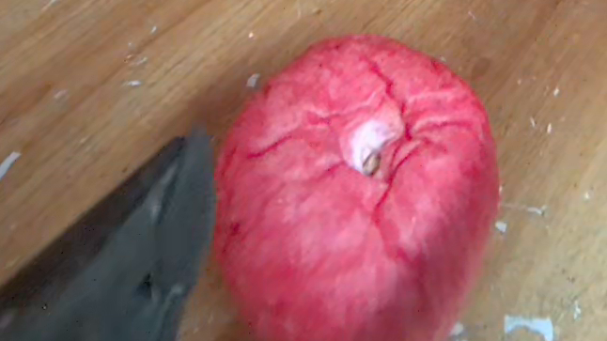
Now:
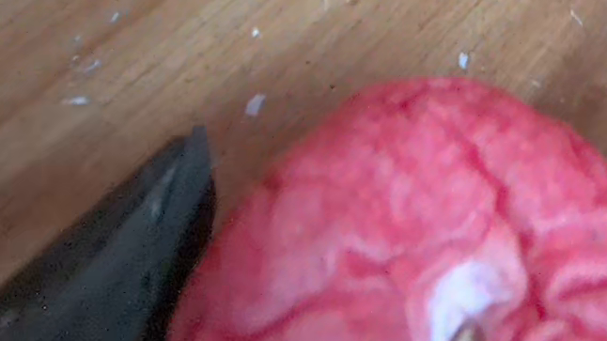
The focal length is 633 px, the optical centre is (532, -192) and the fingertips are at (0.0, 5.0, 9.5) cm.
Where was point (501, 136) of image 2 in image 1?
[390, 57]
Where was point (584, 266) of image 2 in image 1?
[433, 116]
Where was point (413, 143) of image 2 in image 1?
[341, 62]
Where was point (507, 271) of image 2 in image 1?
[393, 123]
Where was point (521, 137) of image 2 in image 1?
[400, 57]
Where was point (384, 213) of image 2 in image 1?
[326, 95]
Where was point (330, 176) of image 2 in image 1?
[296, 80]
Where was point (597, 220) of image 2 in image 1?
[441, 95]
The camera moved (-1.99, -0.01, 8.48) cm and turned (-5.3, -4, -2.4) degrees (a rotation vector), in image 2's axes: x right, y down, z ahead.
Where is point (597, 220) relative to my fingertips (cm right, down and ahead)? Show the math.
Same point in image 1: (441, 95)
Lens distortion: small
Without the rotation = (441, 95) rotated by (5.3, 4, 2.4) degrees = (478, 22)
Disparity in y = 22 - 220 = -198 px
Pixels from centre = 22 - (-192) = 214 px
Depth = (focal length * move down - pixels from centre * move ahead) / disparity = (633 * (-0.01) - 214 * 8.48) / (-198) = (-6.33 - 1814.72) / (-198) = -1821.05 / (-198) = 9.2 cm
Right of the camera ≈ 0.9 cm
Down from the camera ≈ 5.6 cm
From the fingertips = (right, down, depth) - fingertips = (0.9, 5.6, 9.2) - (0.0, 5.0, 9.5) = (0.9, 0.6, -0.3) cm
Is that point where the fingertips would close? yes
